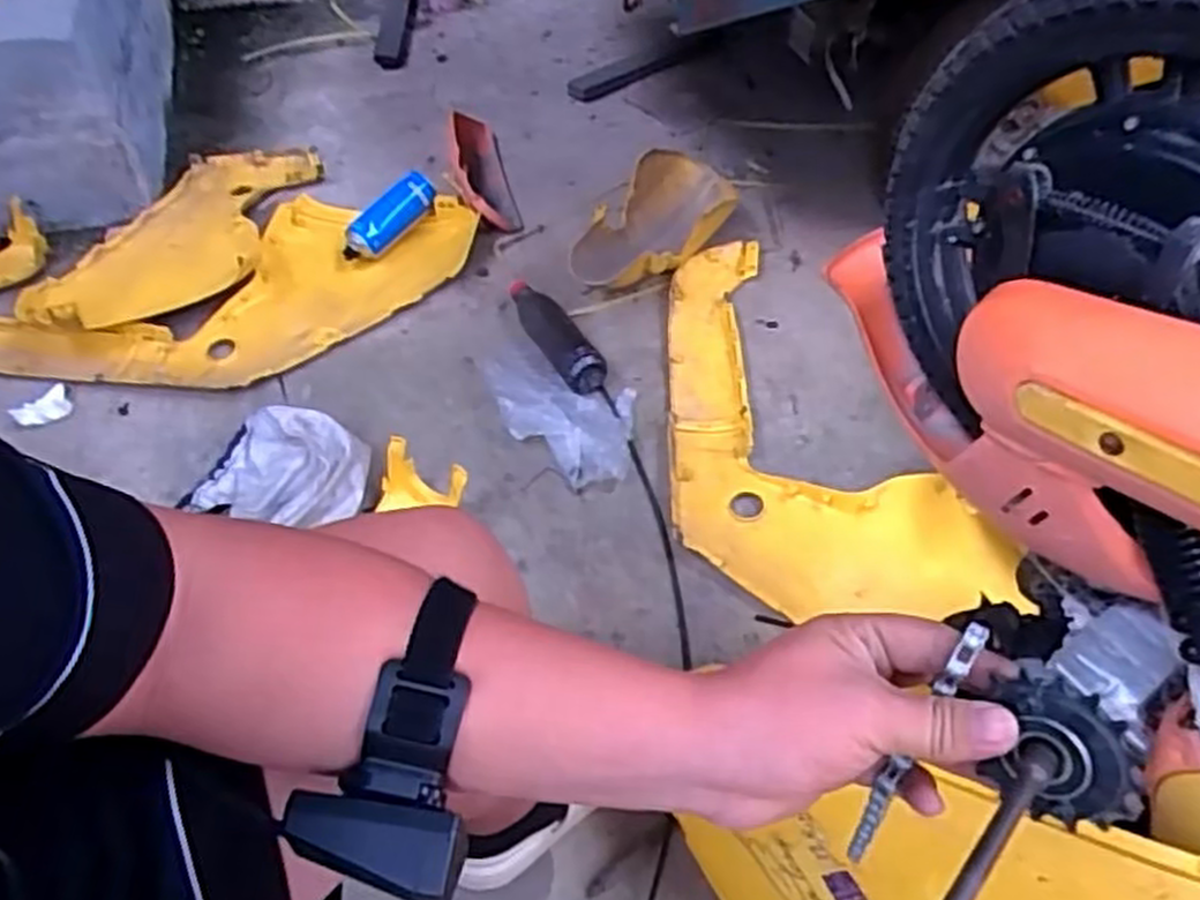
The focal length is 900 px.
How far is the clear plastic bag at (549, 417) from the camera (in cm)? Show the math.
Edge pixels: (490, 392), (636, 392)
Real size ≈ 20.3 cm
Apparent size = 636 - 490 = 146 px
Depth = focal length · real size / apparent size = 900 · 20.3 / 146 = 125.1 cm
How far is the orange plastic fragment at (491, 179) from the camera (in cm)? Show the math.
Edge pixels: (461, 111), (499, 231)
Real size ≈ 22.4 cm
Apparent size = √((499 - 461)² + (231 - 111)²) = 126 px
Depth = focal length · real size / apparent size = 900 · 22.4 / 126 = 160.0 cm
